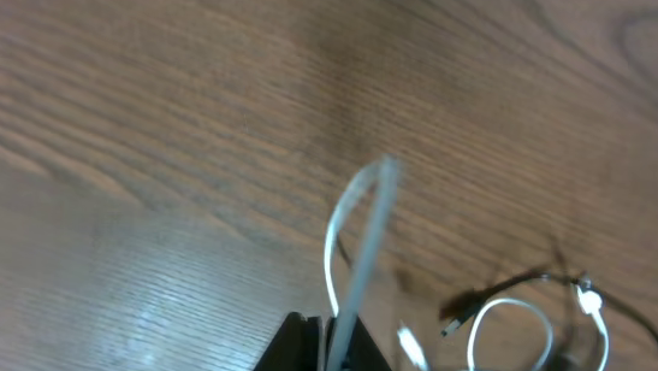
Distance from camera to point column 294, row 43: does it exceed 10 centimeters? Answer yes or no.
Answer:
yes
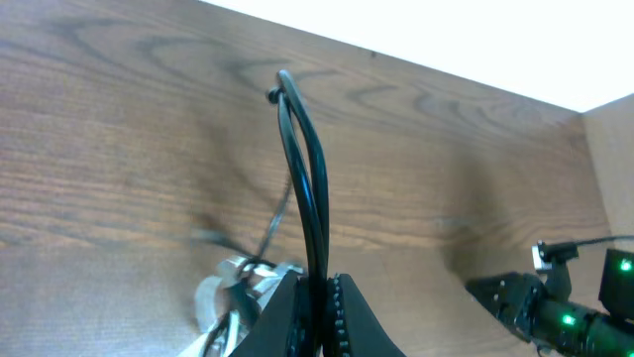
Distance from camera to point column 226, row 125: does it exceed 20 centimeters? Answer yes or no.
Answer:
yes
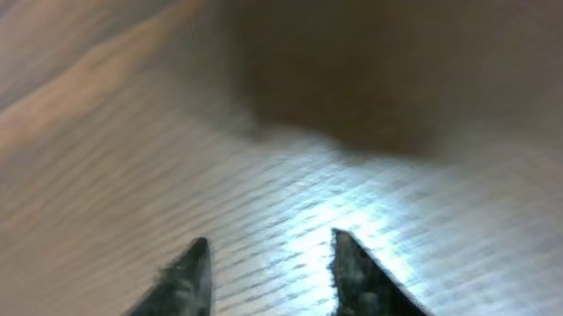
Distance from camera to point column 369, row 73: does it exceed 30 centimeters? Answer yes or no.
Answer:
no
